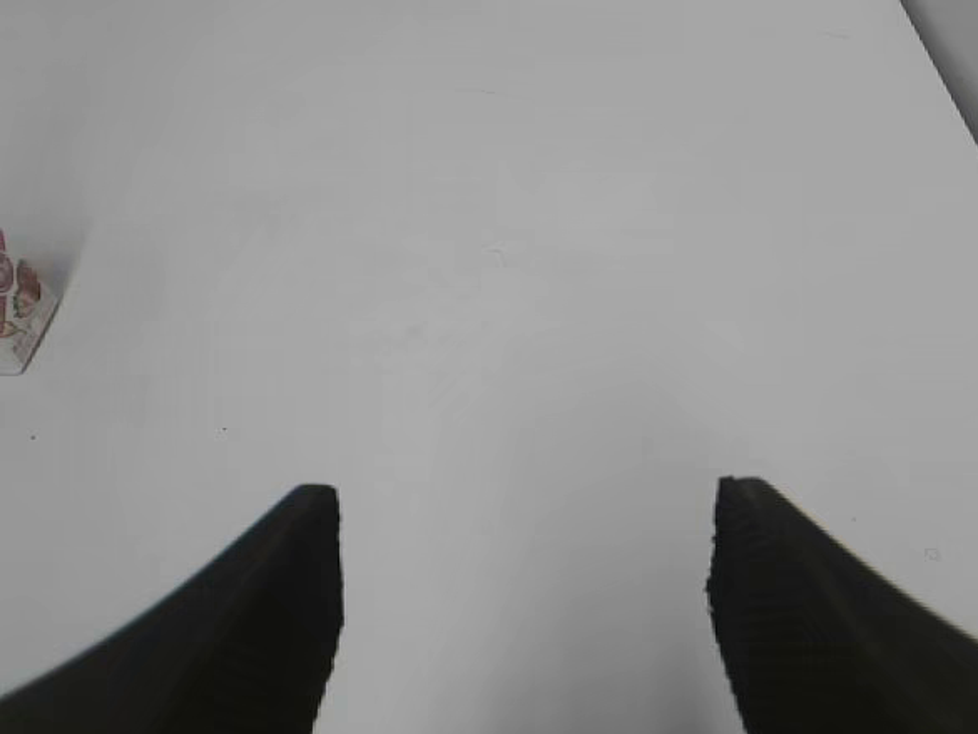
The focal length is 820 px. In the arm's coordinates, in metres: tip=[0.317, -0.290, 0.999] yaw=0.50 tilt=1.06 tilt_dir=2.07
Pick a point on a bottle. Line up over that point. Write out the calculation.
Bottle: at (19, 308)
Where the gripper would land: below the image
Offset right in the image ≈ -0.257 m
Offset up in the image ≈ 0.229 m
Image right, in the arm's axes = (cos(yaw), sin(yaw)) = (cos(0.50), sin(0.50)) = (0.878, 0.479)
Image up, in the arm's axes = (-sin(yaw), cos(yaw)) = (-0.479, 0.878)
Move = offset right × image right + offset up × image up = -0.257 × (0.878, 0.479) + 0.229 × (-0.479, 0.878) = (-0.335, 0.078) m
Goal = tip + move = (0.317, -0.290) + (-0.335, 0.078) = (-0.018, -0.212) m
Distance to move = √((-0.335)² + 0.078²) = 0.344 m
Lined up to begin with (within 0.02 m)? 0.344 ≥ 0.02, so no
